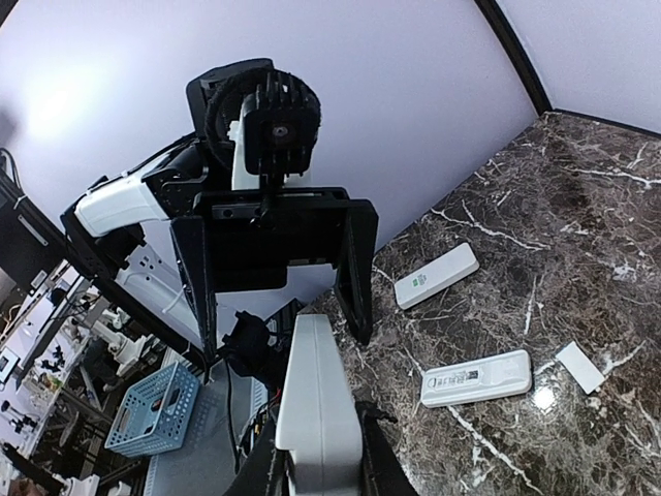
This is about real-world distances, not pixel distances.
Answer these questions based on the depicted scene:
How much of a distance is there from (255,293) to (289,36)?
0.541 m

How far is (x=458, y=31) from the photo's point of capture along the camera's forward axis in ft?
1.898

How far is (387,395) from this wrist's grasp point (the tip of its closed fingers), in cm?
38.1

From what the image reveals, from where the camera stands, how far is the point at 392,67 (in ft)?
1.964

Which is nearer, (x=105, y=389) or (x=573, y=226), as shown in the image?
(x=573, y=226)

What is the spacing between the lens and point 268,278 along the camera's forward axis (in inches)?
9.51

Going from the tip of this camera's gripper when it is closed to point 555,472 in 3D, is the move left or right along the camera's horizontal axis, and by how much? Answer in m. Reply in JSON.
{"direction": "right", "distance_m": 0.213}

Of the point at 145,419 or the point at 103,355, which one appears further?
the point at 103,355

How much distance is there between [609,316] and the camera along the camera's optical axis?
11.31 inches

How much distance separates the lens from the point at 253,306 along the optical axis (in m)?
0.798

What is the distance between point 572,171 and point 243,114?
0.538 metres

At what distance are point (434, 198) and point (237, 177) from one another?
0.557 meters

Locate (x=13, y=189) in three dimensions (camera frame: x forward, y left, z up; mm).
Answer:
(569, 675, 130)

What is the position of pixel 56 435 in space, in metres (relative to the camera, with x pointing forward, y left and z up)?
(2.205, 2.321, -1.638)

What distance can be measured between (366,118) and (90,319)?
86.8 cm

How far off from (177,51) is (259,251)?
0.517 metres

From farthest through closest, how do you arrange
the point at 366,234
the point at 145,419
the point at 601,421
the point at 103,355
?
1. the point at 103,355
2. the point at 145,419
3. the point at 601,421
4. the point at 366,234

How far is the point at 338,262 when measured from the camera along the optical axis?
243 millimetres

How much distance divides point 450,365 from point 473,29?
0.634 m

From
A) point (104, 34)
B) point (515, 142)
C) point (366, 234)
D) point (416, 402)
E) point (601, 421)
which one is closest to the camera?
point (366, 234)

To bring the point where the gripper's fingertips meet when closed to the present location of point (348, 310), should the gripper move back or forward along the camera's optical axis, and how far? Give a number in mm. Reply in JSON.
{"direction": "forward", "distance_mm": 117}

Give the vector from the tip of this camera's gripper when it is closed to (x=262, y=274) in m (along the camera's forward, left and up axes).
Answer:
(0.147, 0.040, 0.034)

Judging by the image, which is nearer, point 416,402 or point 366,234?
point 366,234

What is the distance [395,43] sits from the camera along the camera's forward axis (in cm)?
58.0

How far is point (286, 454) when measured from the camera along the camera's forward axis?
0.070 m

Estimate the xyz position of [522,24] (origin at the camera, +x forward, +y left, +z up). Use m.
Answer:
(0.522, -0.397, 0.442)

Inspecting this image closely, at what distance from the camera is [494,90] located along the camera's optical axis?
2.076 feet
